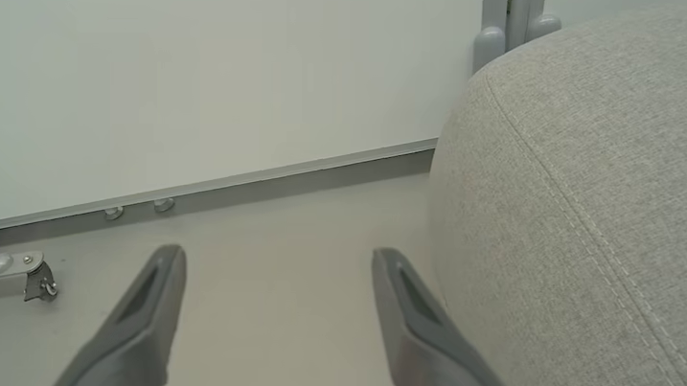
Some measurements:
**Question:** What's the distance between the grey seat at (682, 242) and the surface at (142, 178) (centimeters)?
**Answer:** About 67.6 centimeters.

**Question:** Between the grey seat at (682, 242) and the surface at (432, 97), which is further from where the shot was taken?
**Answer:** The surface at (432, 97).

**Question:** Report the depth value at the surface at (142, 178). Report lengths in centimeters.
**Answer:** About 71.4 centimeters.

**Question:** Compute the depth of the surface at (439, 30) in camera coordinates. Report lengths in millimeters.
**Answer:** About 624 millimeters.

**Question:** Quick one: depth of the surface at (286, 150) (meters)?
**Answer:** About 0.712 meters.

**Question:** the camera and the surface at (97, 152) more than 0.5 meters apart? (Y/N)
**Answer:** Y.

